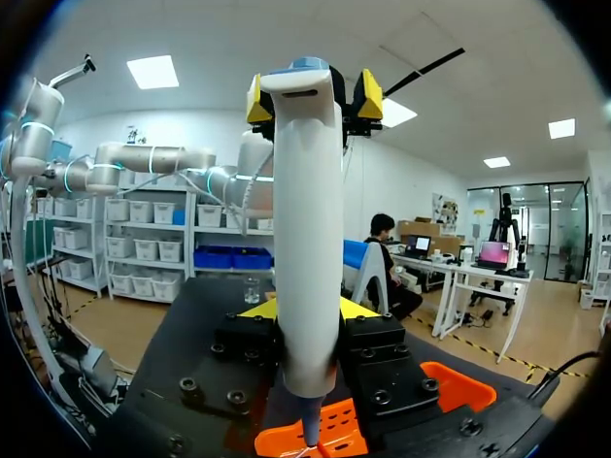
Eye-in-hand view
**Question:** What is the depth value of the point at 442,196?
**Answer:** I'd say 4.013 meters.

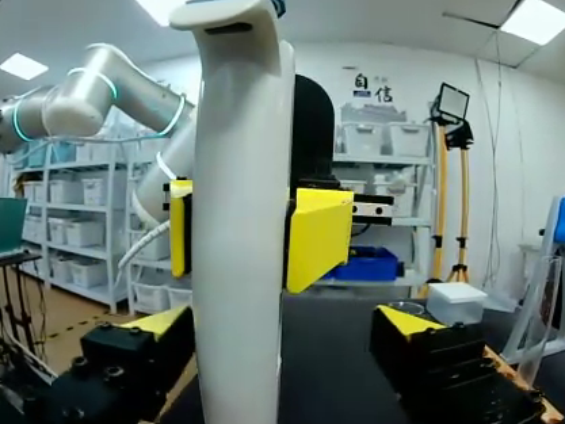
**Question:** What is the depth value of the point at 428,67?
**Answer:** I'd say 2.245 meters.

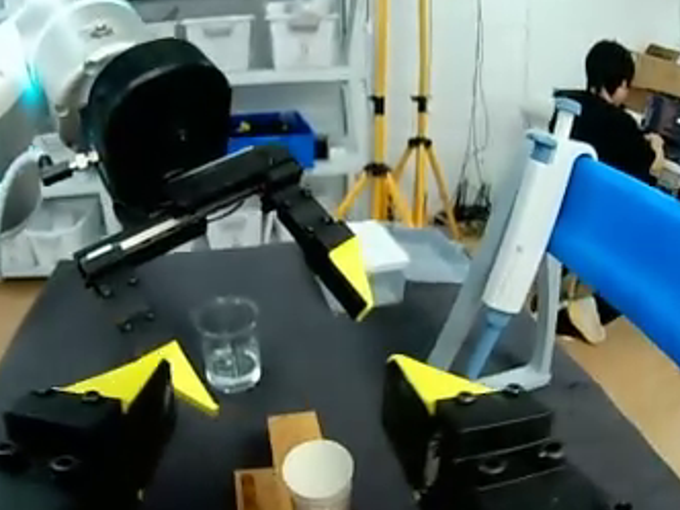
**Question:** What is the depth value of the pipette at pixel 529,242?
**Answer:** I'd say 0.262 meters.

